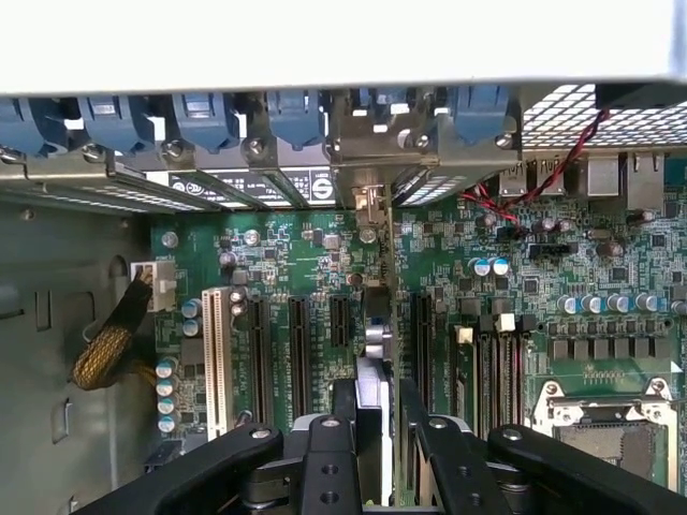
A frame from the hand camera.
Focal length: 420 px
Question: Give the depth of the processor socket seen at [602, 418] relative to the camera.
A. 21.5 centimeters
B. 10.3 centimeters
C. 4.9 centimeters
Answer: A

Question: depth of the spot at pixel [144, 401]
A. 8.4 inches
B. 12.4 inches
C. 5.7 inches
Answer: A

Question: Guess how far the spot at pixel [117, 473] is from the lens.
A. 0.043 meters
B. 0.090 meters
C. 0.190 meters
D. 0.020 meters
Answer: C

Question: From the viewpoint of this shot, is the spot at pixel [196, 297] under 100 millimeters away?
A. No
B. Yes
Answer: A

